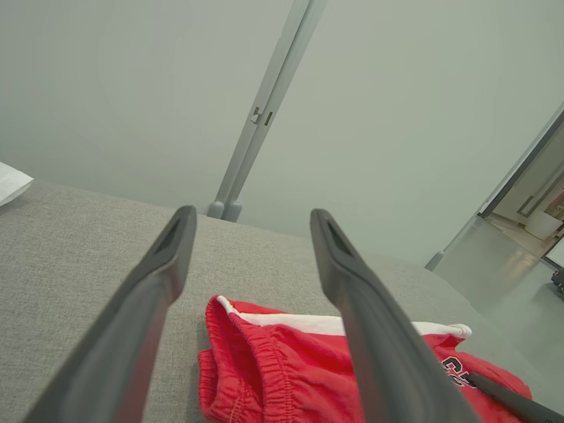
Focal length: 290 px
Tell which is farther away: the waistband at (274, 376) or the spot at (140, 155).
I'd go with the spot at (140, 155).
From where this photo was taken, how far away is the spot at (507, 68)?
83.6 cm or so.
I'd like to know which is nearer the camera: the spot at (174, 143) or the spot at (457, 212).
The spot at (174, 143) is nearer the lens.
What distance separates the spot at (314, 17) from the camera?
Maybe 58.3 cm.
